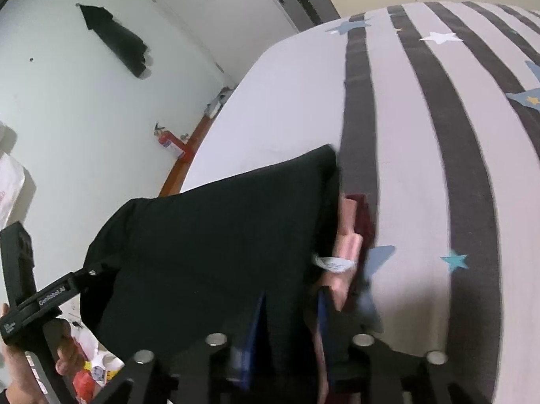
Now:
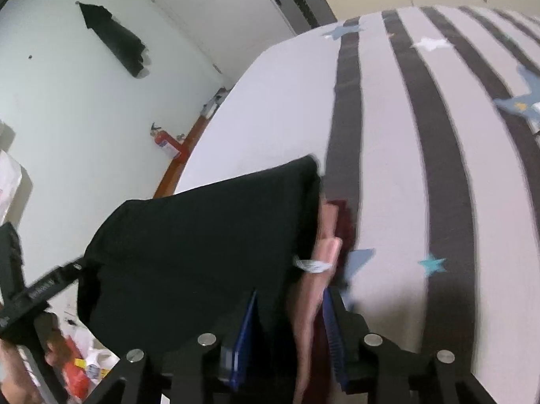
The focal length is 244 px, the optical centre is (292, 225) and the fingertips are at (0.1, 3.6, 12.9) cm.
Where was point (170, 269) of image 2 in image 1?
[177, 270]
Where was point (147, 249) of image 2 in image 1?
[152, 250]
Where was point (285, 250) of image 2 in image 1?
[303, 247]
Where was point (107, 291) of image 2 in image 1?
[118, 293]
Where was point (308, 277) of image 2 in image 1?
[329, 276]
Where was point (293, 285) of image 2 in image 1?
[313, 285]
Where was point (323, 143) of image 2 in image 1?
[336, 138]
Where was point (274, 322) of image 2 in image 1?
[292, 324]
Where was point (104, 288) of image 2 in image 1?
[116, 290]
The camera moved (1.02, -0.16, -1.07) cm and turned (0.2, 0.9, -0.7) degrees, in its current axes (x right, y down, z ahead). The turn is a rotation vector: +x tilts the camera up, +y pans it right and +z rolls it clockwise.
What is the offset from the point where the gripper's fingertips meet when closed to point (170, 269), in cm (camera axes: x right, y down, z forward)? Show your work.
Match in image 1: (177, 270)
Lens distortion: too large to triangulate
Depth by eye ≈ 19.5 cm
Right of the camera ≈ -10.8 cm
Down from the camera ≈ 3.9 cm
Offset = (right, down, depth) − fingertips = (-10.8, 3.9, 19.5) − (0.1, 3.6, 12.9) = (-10.9, 0.3, 6.6) cm
Between the fingers? no
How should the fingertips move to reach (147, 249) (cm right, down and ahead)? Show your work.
Match in image 1: (152, 250)
Lens distortion: too large to triangulate
Depth by eye ≈ 21.7 cm
Right of the camera ≈ -14.8 cm
Down from the camera ≈ 2.5 cm
Offset = (right, down, depth) − fingertips = (-14.8, 2.5, 21.7) − (0.1, 3.6, 12.9) = (-14.9, -1.1, 8.8) cm
Between the fingers? no
